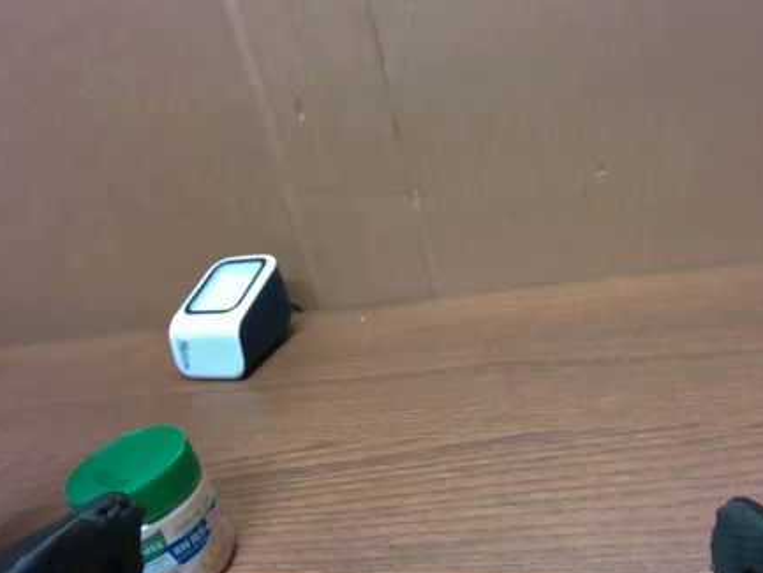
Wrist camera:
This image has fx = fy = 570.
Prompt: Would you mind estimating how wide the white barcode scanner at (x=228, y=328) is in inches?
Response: Somewhere near 4.6 in.

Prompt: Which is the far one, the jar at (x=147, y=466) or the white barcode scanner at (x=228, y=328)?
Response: The white barcode scanner is further away.

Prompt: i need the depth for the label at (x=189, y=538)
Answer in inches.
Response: 12.6 in or so.

